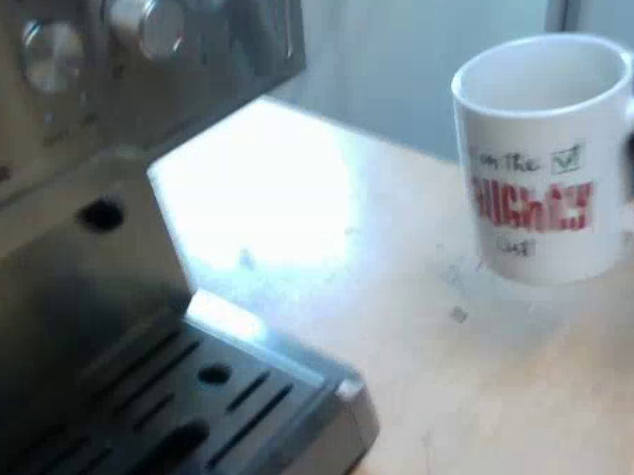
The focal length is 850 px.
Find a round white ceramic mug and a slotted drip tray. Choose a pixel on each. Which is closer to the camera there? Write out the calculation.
Round white ceramic mug: at (525, 139), depth ~ 36.3 cm
Slotted drip tray: at (190, 418), depth ~ 42.3 cm
Compare the depths: 36.3 < 42.3
Closer: round white ceramic mug
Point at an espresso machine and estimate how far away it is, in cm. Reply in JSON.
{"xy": [121, 439], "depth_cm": 41.4}
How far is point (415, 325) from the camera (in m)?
0.558
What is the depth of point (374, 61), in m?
1.414
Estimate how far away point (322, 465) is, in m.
0.430
